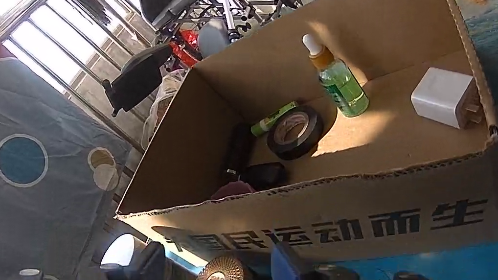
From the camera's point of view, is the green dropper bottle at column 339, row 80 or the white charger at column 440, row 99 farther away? The green dropper bottle
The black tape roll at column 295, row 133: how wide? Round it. About 7 cm
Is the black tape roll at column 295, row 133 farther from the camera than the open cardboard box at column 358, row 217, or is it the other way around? The black tape roll
